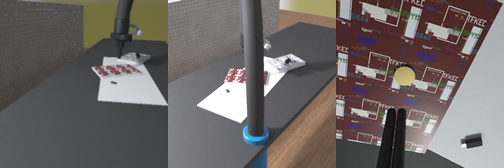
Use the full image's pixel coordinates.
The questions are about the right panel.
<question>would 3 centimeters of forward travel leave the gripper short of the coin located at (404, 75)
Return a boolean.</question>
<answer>True</answer>
